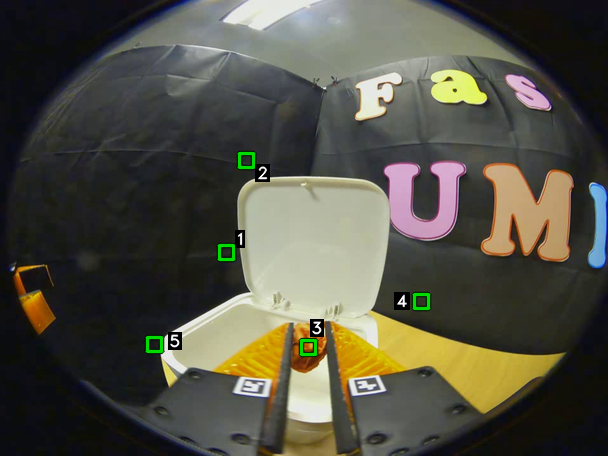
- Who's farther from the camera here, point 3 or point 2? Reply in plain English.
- Point 2 is farther.
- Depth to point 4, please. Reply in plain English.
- 23.4 inches.
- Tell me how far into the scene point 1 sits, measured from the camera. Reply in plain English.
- Approximately 39.8 inches.
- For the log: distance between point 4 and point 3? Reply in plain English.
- The distance is about 25.7 inches.
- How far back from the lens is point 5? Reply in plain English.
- Approximately 28.5 inches.
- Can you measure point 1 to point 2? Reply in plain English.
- Around 21.6 inches.
